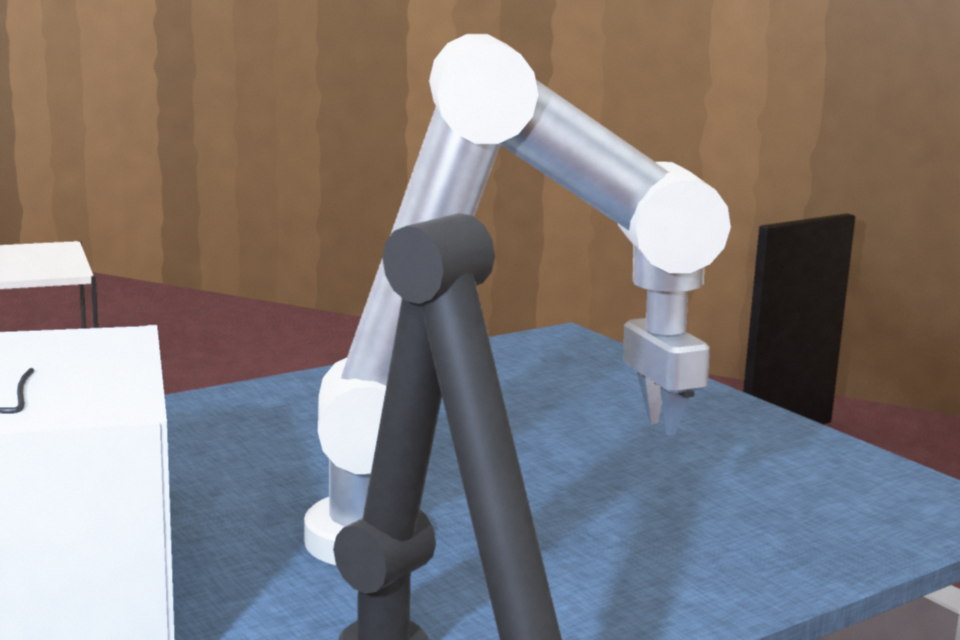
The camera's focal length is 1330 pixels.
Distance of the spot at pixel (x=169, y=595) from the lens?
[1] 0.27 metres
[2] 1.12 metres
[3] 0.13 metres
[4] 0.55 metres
2

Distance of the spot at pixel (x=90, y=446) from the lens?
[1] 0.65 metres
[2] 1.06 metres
2

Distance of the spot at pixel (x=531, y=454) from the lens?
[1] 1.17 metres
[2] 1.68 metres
2

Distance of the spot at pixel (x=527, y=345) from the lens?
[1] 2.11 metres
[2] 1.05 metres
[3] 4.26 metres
1

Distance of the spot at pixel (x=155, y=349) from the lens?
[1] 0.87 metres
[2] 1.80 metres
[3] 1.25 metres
3

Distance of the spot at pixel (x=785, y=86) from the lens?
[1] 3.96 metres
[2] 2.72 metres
1

